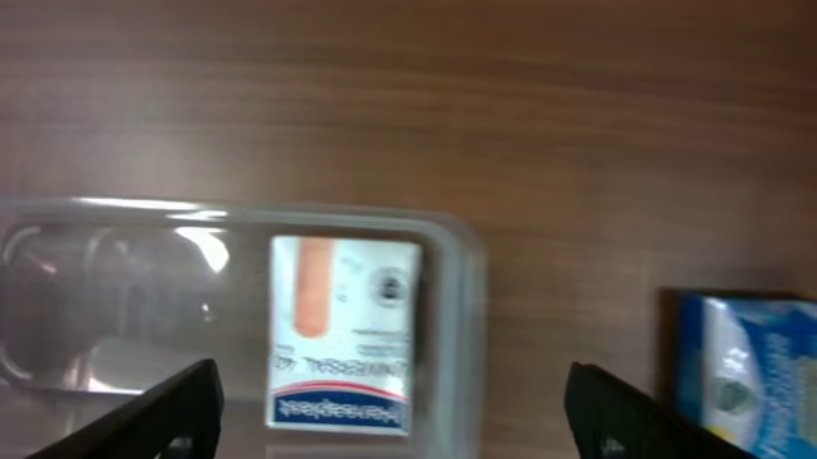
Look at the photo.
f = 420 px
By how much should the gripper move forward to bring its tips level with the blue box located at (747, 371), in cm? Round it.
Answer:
11 centimetres
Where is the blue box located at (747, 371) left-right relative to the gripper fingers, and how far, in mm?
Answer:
196 millimetres to the right
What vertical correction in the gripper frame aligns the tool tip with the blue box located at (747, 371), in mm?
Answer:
102 millimetres down
